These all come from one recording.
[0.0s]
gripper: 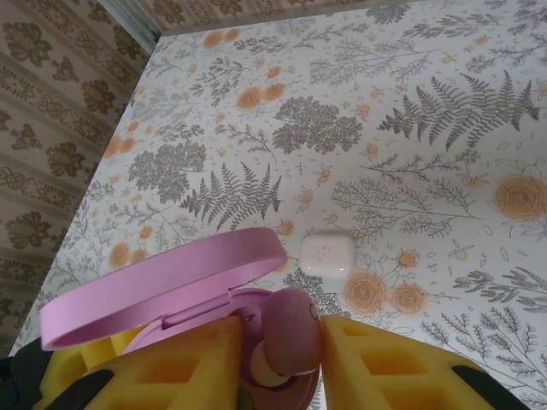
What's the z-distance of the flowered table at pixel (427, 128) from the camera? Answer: about 37 cm
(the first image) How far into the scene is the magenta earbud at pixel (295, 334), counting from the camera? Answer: about 8 cm
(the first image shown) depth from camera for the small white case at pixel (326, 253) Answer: about 35 cm
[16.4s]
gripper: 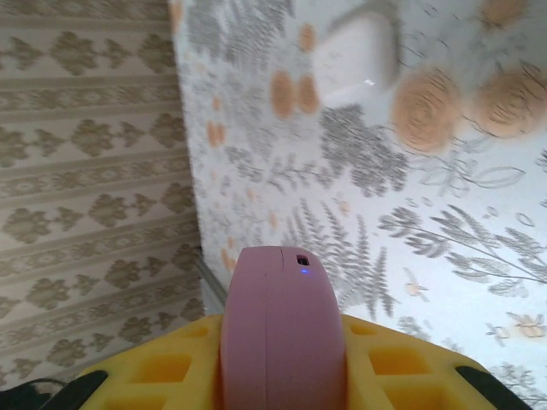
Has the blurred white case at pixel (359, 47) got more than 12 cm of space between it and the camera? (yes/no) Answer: yes
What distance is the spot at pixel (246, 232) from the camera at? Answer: about 44 cm
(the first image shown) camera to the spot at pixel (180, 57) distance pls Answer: about 62 cm
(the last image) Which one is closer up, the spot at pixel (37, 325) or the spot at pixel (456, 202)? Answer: the spot at pixel (456, 202)
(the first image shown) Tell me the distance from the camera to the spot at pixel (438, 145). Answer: about 36 cm
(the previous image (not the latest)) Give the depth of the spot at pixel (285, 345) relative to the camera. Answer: about 8 cm
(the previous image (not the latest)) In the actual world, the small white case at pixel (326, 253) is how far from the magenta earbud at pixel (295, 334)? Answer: about 27 cm
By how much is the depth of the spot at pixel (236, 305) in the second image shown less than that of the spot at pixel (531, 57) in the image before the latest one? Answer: 28 cm
